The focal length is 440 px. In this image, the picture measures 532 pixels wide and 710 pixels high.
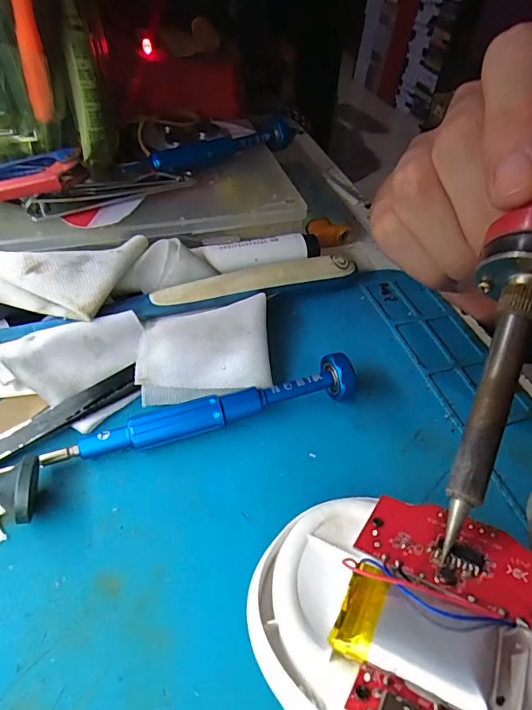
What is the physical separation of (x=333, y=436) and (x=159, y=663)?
0.267ft

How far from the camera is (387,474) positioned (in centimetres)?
14.4

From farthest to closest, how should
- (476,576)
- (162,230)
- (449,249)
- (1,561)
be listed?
1. (162,230)
2. (449,249)
3. (1,561)
4. (476,576)

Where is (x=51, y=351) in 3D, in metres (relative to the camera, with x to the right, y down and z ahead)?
(-0.073, -0.001, 0.150)

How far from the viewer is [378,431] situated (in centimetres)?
15.4

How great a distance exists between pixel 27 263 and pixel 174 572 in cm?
11.5

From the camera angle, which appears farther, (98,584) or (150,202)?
(150,202)

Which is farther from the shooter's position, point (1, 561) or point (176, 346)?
point (176, 346)

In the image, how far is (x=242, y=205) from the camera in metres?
0.201

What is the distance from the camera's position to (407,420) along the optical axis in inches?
6.20

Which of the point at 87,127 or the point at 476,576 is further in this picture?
the point at 87,127

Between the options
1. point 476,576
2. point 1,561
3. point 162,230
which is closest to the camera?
point 476,576

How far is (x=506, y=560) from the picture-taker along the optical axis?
102mm

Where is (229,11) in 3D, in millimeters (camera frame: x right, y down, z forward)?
(-25, -239, 307)

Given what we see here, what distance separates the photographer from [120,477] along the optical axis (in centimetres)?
13.8

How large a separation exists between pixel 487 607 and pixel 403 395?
0.082 metres

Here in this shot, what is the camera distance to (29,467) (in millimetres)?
121

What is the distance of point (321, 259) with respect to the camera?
0.196 m

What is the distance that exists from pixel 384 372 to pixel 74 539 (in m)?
0.120

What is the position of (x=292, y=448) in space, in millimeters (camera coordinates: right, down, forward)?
(9, 31, 148)

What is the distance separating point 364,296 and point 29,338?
0.451ft

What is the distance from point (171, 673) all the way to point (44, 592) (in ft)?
0.129

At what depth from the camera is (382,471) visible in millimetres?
144
